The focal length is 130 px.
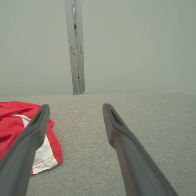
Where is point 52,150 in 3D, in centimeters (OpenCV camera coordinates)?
(-7.8, 9.1, 22.0)

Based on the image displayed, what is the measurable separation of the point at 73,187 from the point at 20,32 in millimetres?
621

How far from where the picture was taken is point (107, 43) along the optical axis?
566 millimetres

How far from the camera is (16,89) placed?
65.1cm

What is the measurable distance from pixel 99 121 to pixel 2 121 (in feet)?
0.702

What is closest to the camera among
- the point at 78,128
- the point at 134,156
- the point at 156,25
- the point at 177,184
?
the point at 134,156

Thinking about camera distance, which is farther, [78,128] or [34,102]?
[34,102]

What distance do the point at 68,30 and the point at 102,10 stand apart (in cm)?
14.6

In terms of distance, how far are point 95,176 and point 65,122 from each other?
0.149 m

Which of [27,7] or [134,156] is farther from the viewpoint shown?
[27,7]

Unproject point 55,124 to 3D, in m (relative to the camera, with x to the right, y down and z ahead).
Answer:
(-0.102, 0.066, 0.316)

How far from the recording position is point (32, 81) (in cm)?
63.0

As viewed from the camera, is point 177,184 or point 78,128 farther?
point 78,128

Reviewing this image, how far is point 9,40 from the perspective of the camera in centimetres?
54.2

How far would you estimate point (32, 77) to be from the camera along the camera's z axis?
619 millimetres

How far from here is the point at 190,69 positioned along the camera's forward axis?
0.619 metres

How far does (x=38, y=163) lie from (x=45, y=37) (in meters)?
0.517

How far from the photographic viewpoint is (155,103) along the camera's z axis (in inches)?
16.50

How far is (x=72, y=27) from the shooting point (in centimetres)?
53.3

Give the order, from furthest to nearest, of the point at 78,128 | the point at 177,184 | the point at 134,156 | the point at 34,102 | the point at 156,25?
1. the point at 156,25
2. the point at 34,102
3. the point at 78,128
4. the point at 177,184
5. the point at 134,156

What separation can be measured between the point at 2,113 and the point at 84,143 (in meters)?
0.180

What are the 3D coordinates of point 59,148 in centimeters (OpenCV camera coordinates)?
(-6.8, 9.0, 22.8)

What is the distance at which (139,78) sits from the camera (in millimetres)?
632
